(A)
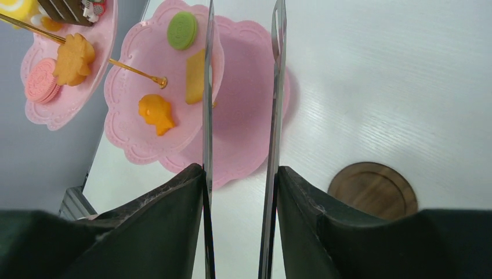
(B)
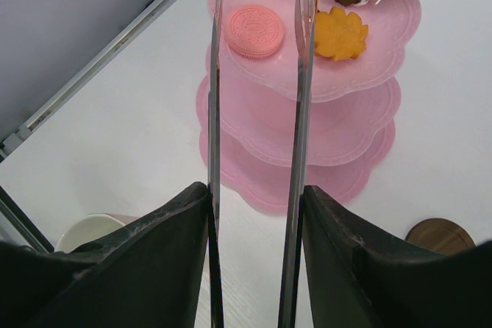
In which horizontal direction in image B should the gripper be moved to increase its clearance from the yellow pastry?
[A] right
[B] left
[B] left
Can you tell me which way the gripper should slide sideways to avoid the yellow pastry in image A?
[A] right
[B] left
[A] right
